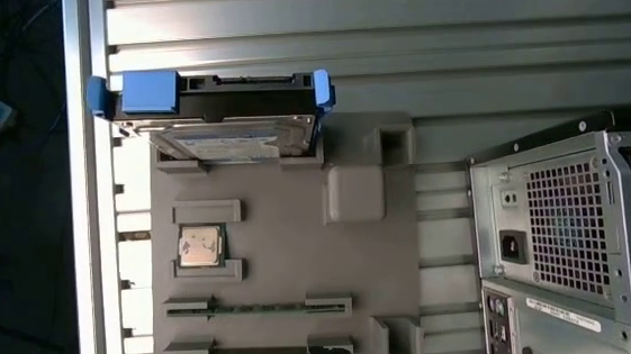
<question>Tell me whether the disk located at (209, 118) needs to go down or up in the image to reach the grey fixture plate located at (277, 257).</question>
<answer>down</answer>
<question>In comparison to the disk located at (209, 118), how is the processor chip located at (201, 247) placed relative to the camera: farther or closer?</question>
<answer>farther</answer>
<question>In this gripper camera view, is the processor chip located at (201, 247) too wide to fit between fingers that open to 1 centimeter? Reply YES or NO.</question>
<answer>YES</answer>
